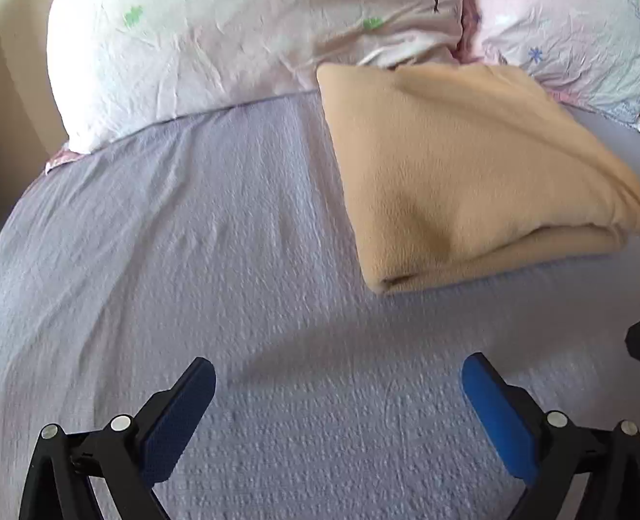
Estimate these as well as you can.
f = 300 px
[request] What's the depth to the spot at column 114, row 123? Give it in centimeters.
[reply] 26.2
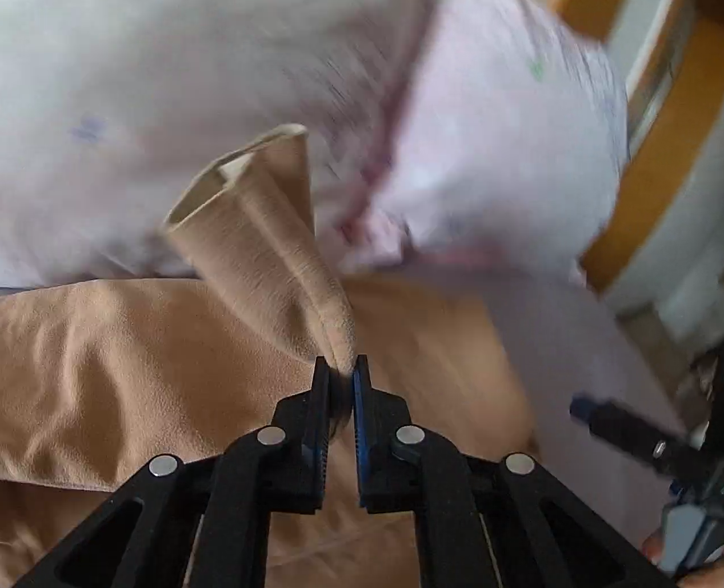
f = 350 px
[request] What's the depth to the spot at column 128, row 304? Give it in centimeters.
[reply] 22.2
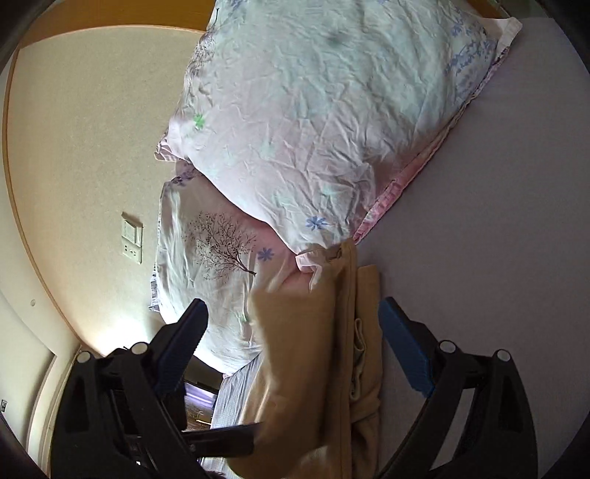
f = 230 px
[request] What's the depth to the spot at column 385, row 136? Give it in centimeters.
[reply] 19.9
